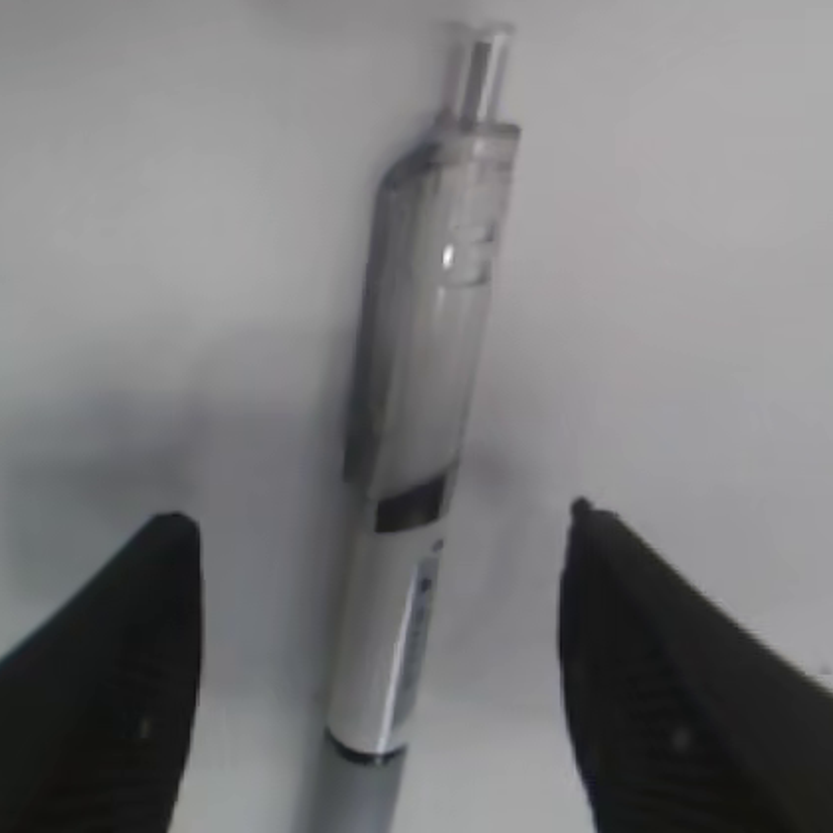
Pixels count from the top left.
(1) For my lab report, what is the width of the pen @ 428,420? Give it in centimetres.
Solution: 1.5
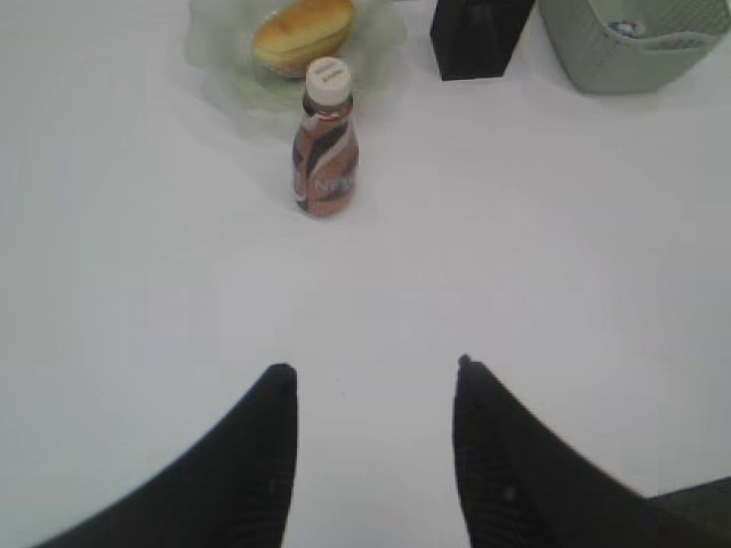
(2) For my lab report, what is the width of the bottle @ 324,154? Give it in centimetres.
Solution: 5.0
